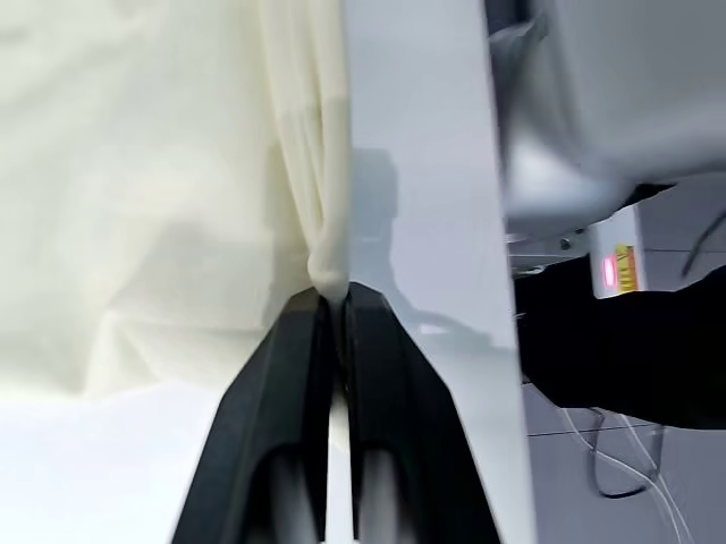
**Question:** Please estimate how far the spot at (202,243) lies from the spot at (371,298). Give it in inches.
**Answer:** around 2.3 in

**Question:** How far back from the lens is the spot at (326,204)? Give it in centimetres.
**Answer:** around 9.3 cm

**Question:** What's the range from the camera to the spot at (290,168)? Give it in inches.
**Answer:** around 4.0 in

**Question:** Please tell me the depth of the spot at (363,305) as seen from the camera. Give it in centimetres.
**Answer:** around 7.5 cm

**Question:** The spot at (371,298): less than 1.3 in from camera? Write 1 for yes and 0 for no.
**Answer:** 0

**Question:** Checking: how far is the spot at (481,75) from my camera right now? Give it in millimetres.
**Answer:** around 168 mm

